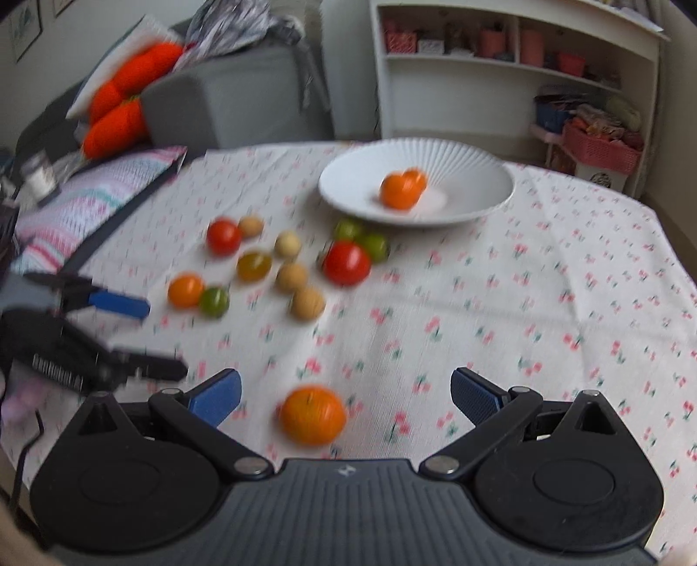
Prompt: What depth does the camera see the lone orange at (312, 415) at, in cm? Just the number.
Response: 16.5

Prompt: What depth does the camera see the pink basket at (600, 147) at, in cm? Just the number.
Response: 74.2

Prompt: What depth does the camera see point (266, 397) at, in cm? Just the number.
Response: 20.0

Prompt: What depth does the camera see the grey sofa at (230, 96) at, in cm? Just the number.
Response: 54.1

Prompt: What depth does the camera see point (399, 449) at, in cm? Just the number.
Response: 16.7

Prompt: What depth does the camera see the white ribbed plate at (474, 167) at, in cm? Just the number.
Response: 34.4

